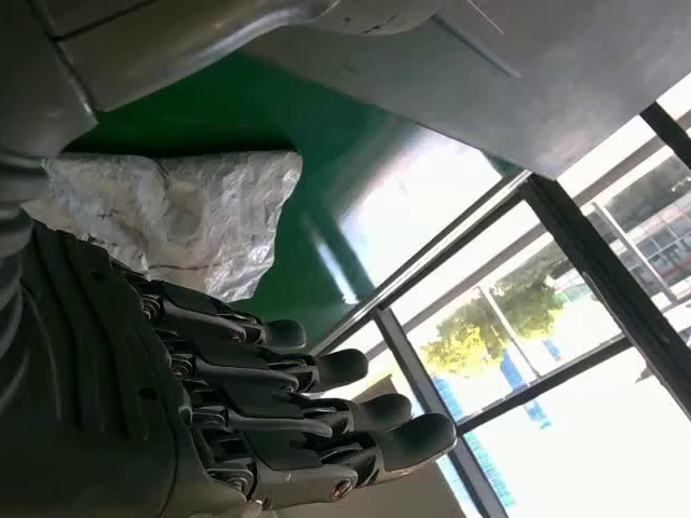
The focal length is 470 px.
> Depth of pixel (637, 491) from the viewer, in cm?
195.7 cm
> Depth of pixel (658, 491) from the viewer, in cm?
191.5 cm
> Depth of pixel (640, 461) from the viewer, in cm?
195.9 cm
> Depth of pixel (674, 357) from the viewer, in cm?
188.4 cm
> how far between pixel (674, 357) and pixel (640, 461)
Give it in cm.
47.7 cm
